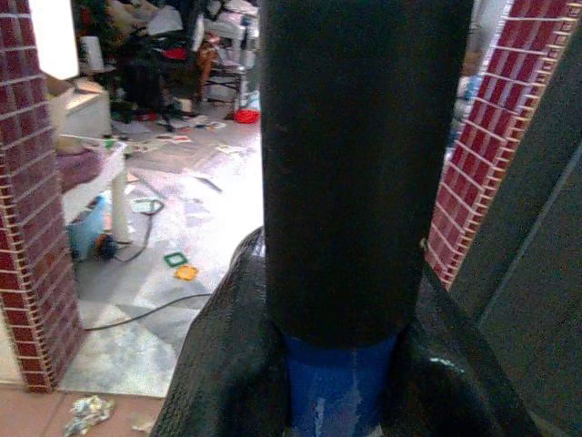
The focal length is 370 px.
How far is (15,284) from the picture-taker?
0.73 m

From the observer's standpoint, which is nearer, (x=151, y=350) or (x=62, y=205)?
(x=62, y=205)

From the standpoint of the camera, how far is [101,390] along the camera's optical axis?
921mm

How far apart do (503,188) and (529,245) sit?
151mm

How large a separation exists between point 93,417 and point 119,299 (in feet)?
1.30

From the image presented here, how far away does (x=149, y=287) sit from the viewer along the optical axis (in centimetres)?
125.1

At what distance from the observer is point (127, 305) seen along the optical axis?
1.17m

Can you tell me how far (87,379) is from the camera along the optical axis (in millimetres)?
940

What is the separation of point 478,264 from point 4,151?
932mm

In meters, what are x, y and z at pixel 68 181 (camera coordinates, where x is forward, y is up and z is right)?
(0.925, 0.082, -0.564)

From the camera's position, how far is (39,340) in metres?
0.81

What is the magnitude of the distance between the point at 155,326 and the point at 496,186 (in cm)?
98.9

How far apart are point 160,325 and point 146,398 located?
0.784ft

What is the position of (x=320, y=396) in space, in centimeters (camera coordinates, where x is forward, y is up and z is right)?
(6.3, -3.1, 0.5)

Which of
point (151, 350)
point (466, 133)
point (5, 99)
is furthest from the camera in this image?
point (151, 350)

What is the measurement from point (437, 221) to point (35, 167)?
86.9 cm

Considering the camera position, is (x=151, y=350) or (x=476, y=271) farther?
(x=151, y=350)

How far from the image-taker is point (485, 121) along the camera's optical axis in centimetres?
74.7

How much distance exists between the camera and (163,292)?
4.069 ft

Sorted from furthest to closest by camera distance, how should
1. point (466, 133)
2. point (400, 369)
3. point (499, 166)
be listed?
point (466, 133) > point (499, 166) > point (400, 369)

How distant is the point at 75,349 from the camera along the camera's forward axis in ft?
3.24

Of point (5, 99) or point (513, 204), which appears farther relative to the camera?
point (513, 204)

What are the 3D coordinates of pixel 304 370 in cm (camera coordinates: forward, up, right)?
(6.0, -2.6, 0.2)
